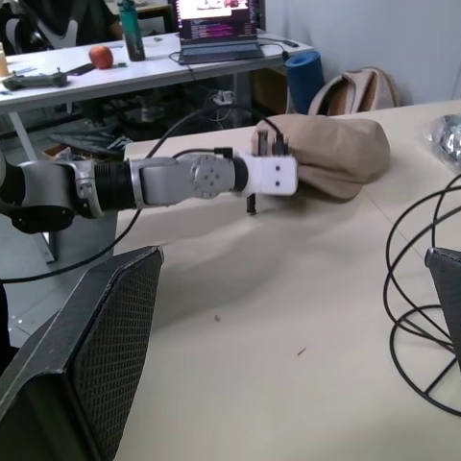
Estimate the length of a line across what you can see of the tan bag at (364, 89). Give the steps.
Real span ≈ 24.3 cm
Opposite edges: (313, 98), (394, 85)
Apparent span = √((394 - 313)² + (98 - 85)²) = 82 px
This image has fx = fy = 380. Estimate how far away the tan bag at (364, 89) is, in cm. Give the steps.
Depth = focal length × real span / apparent span = 380 × 24.3 / 82 = 112.6 cm
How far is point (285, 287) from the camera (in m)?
0.439
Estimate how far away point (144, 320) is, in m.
0.089
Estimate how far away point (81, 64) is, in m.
1.262
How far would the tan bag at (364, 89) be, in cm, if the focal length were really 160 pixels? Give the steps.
Depth = focal length × real span / apparent span = 160 × 24.3 / 82 = 47.4 cm
